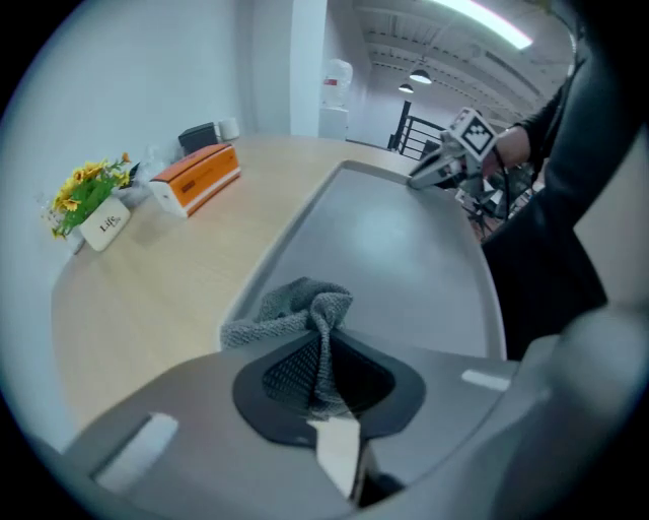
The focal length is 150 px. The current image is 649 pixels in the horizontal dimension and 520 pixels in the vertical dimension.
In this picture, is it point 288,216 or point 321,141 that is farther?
point 321,141

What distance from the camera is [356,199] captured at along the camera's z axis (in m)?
0.236

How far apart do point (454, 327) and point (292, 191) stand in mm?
304

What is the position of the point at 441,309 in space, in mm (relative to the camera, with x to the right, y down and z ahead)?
(125, 55, 135)

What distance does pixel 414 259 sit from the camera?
0.172 m

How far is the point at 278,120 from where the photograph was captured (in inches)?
29.21

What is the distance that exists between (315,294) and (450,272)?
0.174 metres

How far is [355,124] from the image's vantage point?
10.348ft

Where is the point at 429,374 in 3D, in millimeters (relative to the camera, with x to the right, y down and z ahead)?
(101, 111, 108)

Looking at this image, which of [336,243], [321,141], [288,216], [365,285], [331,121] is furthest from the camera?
[331,121]

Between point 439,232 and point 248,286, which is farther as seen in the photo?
point 439,232

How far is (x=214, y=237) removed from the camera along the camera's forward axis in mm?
184

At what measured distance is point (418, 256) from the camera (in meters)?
0.175

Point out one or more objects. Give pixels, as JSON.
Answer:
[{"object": "bunched grey cloth", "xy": [295, 313]}]

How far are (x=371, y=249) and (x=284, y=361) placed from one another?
14.8cm

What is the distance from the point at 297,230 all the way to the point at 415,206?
21.0 cm

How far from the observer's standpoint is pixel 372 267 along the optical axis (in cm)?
16.2

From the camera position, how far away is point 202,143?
1.174 feet
